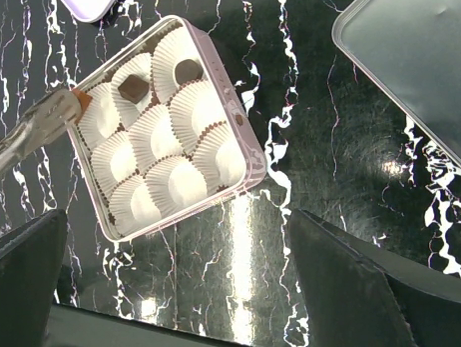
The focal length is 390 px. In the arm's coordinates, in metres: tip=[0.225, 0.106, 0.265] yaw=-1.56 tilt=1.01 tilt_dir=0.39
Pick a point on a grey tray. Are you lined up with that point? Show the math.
Grey tray: at (442, 58)
Where the gripper would land if lowered straight down: (318, 194)
Gap right in the picture ~ 0.101 m
Gap up in the picture ~ 0.112 m
Picture right, in the arm's axes = (cos(yaw), sin(yaw)) = (cos(-1.56), sin(-1.56)) = (0.011, -1.000)
Picture up, in the arm's axes = (-sin(yaw), cos(yaw)) = (1.000, 0.011)
Move = gap right * picture right + gap up * picture up = 0.101 * (0.011, -1.000) + 0.112 * (1.000, 0.011) = (0.113, -0.100) m
Goal = tip + move = (0.225, 0.106) + (0.113, -0.100) = (0.338, 0.006) m
Distance to move = sqrt(0.113**2 + (-0.100)**2) = 0.151 m
Lined up (within 0.02 m)? 0.151 >= 0.02, so no
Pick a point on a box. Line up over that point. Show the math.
Box: at (229, 95)
Where the gripper would land if lowered straight down: (318, 194)
Gap right in the picture ~ -0.075 m
Gap up in the picture ~ 0.097 m
Picture right, in the arm's axes = (cos(yaw), sin(yaw)) = (cos(-1.56), sin(-1.56)) = (0.011, -1.000)
Picture up, in the arm's axes = (-sin(yaw), cos(yaw)) = (1.000, 0.011)
Move = gap right * picture right + gap up * picture up = -0.075 * (0.011, -1.000) + 0.097 * (1.000, 0.011) = (0.096, 0.076) m
Goal = tip + move = (0.225, 0.106) + (0.096, 0.076) = (0.321, 0.182) m
Distance to move = sqrt(0.096**2 + 0.076**2) = 0.122 m
Lined up already (within 0.02 m)? 0.122 >= 0.02, so no
